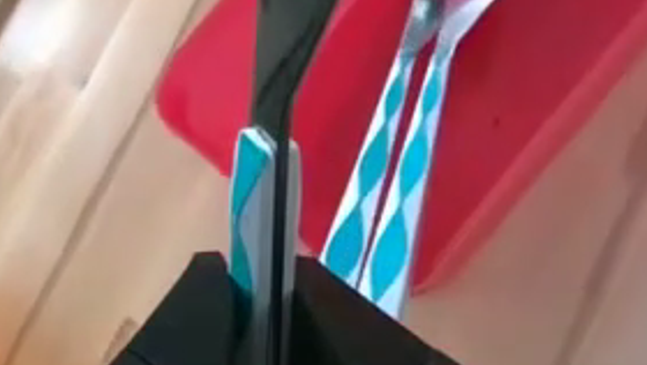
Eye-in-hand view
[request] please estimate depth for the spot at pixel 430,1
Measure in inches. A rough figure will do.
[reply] 12
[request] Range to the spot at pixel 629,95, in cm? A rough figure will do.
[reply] 30
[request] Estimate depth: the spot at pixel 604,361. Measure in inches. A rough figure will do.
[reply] 11
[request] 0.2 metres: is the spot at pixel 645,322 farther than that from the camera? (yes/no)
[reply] Yes.
